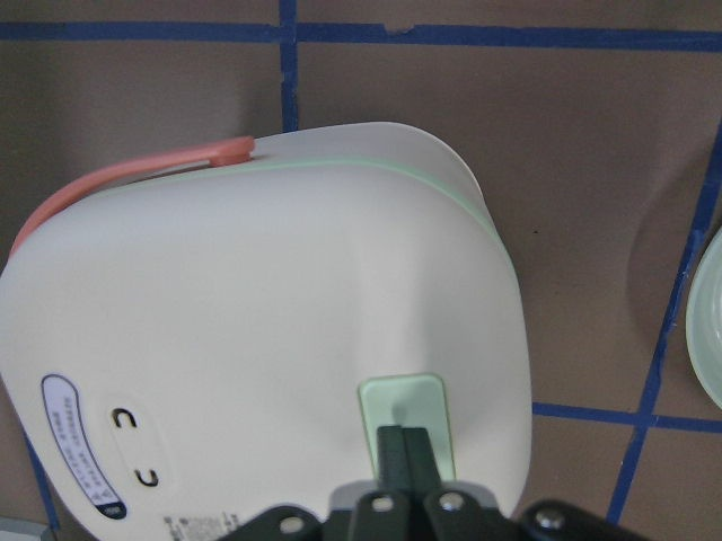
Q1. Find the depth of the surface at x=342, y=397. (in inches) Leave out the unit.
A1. 6.1

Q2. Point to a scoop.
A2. Not visible

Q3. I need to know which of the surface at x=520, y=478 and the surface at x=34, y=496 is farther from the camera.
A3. surface at x=34, y=496

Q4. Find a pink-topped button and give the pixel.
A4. Pink-topped button not found

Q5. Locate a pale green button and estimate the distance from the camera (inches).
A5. x=403, y=397, 6.0 inches

